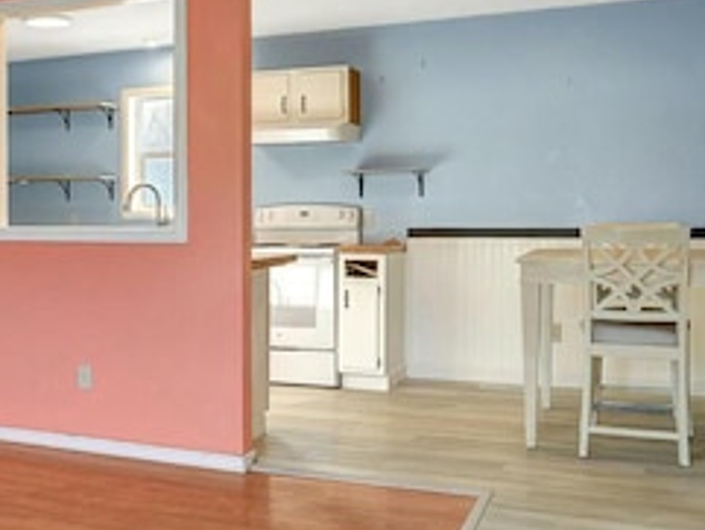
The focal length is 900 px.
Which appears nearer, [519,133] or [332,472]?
[332,472]

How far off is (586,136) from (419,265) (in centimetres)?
131

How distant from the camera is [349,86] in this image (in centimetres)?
611

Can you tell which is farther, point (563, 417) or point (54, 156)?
point (54, 156)

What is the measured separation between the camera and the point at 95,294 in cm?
415

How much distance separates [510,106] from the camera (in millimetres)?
6186

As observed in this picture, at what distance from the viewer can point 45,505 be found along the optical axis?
11.1ft

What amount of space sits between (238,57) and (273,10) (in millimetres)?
1865

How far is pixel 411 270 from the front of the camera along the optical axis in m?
6.26

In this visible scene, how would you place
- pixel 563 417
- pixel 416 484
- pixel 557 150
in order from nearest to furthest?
pixel 416 484 → pixel 563 417 → pixel 557 150

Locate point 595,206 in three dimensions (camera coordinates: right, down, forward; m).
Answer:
(1.46, -0.39, 6.14)

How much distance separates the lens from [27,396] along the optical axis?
169 inches

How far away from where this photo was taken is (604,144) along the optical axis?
6.10 metres

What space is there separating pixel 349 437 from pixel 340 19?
2.84 m

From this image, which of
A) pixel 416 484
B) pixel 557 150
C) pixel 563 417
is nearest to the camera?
pixel 416 484

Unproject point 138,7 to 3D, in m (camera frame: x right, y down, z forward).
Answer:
(-1.30, -1.57, 5.26)

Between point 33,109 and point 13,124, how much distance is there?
0.51 meters

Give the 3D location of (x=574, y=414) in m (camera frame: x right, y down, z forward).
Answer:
(1.14, 0.79, 5.31)

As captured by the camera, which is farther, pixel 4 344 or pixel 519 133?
pixel 519 133

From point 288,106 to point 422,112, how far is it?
909 millimetres

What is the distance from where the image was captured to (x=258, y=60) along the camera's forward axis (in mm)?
6646

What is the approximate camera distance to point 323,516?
3.45 m

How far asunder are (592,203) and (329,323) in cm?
183
